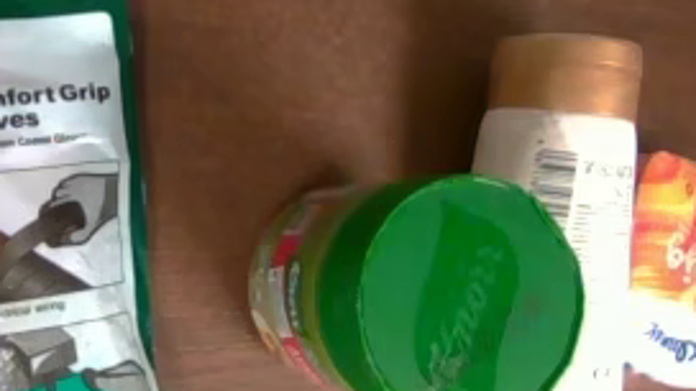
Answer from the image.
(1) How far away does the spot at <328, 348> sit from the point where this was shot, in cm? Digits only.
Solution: 21.7
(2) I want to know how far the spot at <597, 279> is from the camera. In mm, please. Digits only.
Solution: 289
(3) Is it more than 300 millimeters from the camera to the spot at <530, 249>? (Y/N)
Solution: N.
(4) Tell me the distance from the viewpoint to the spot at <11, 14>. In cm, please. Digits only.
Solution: 23.8
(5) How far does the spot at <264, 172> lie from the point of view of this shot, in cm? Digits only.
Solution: 28.7
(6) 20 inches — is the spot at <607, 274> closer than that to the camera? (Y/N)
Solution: Y.
